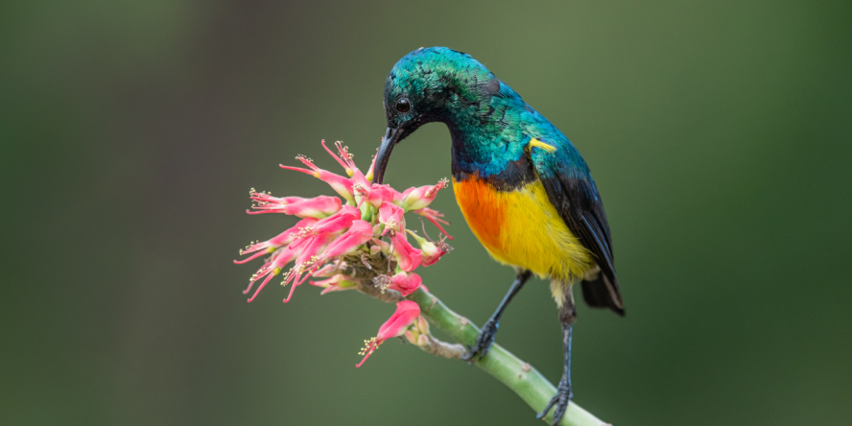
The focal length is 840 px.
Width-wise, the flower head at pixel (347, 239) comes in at 5.4 centimetres.
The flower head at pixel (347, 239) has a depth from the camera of 21.7 centimetres.
